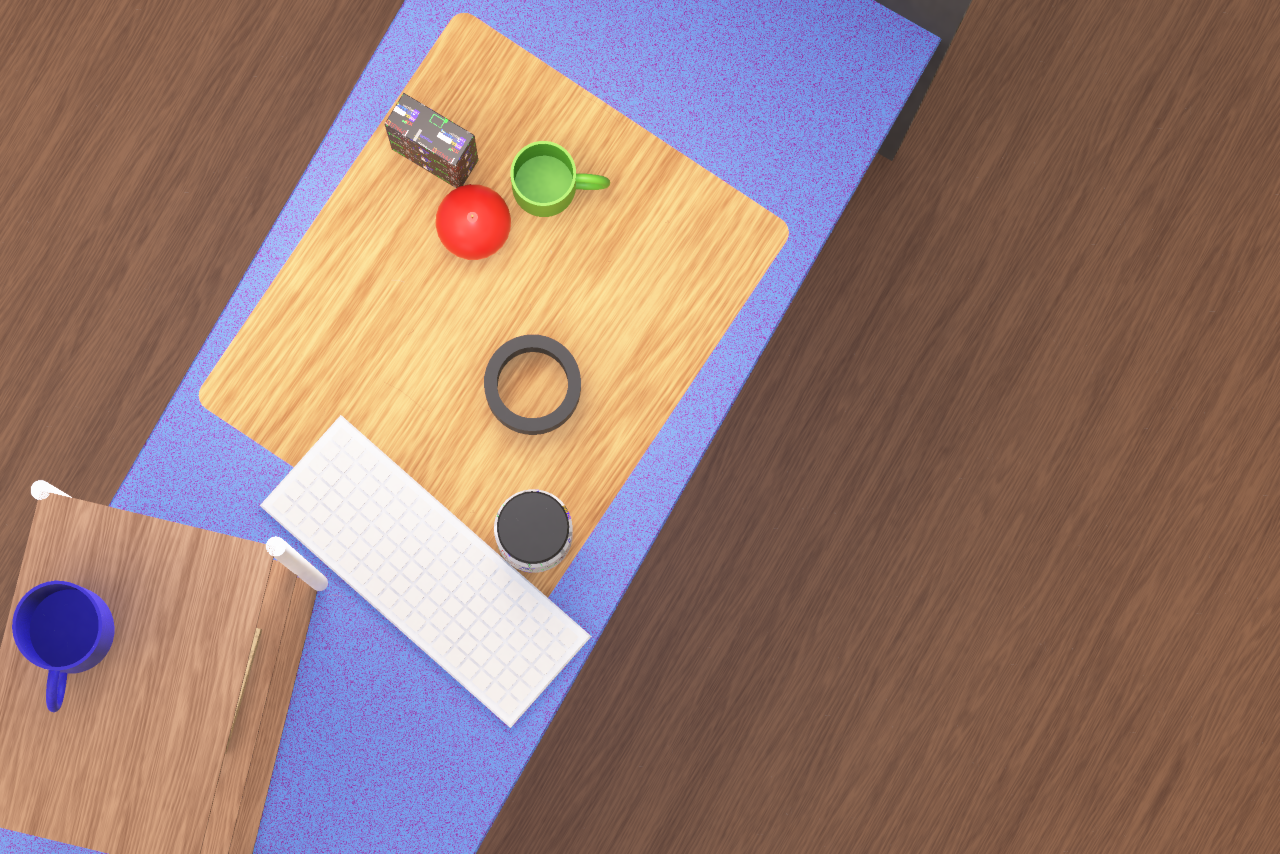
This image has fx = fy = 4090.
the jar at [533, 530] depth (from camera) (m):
4.26
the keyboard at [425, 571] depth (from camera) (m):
4.37
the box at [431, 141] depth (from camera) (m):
4.25
